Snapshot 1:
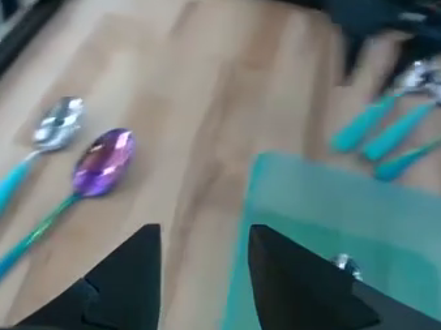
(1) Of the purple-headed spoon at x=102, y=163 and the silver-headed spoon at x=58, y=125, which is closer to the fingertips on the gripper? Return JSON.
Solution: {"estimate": "purple-headed spoon"}
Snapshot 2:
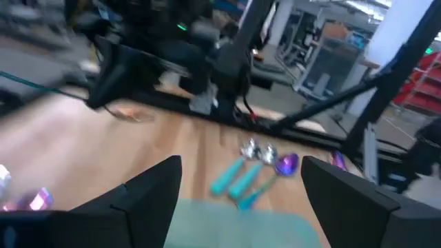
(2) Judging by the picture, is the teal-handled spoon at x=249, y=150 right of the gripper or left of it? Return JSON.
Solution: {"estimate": "right"}
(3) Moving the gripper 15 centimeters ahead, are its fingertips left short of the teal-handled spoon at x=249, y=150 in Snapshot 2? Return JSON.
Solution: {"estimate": true}
